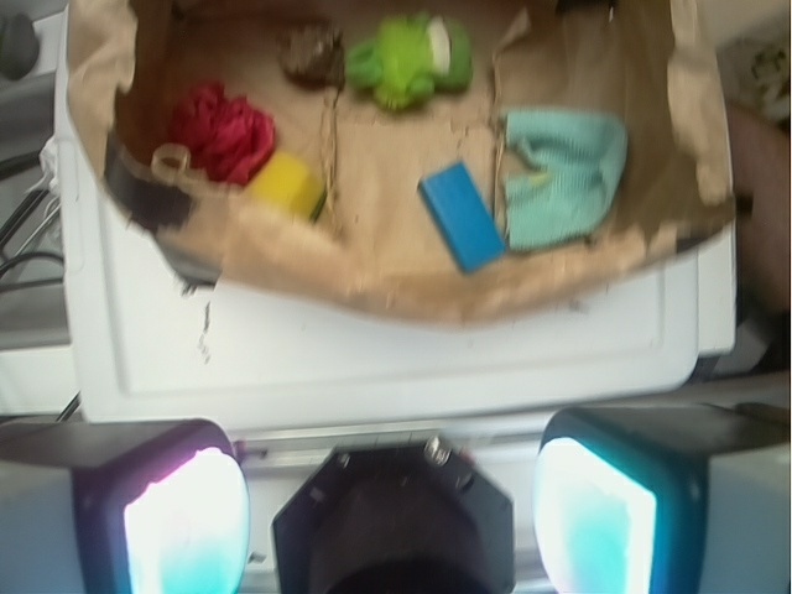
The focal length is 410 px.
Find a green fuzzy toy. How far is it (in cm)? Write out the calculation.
Pixel: (418, 55)
Opposite edges: (347, 78), (470, 40)
Span in pixels = √((470 − 347)² + (78 − 40)²) = 129 px
Actual span ≈ 7.3 cm
Distance from the camera = focal length × actual span / span in pixels = 410 × 7.3 / 129 = 23.2 cm
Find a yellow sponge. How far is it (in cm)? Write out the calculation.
Pixel: (285, 185)
Opposite edges: (260, 172), (324, 196)
Span in pixels = √((324 − 260)² + (196 − 172)²) = 68 px
Actual span ≈ 3.7 cm
Distance from the camera = focal length × actual span / span in pixels = 410 × 3.7 / 68 = 22.3 cm
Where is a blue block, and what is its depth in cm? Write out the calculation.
Pixel: (454, 203)
Opposite edges: (439, 172), (486, 263)
Span in pixels = √((486 − 439)² + (263 − 172)²) = 102 px
Actual span ≈ 6.3 cm
Distance from the camera = focal length × actual span / span in pixels = 410 × 6.3 / 102 = 25.3 cm
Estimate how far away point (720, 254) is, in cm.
27.7
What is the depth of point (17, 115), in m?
0.261
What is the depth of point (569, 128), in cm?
23.3
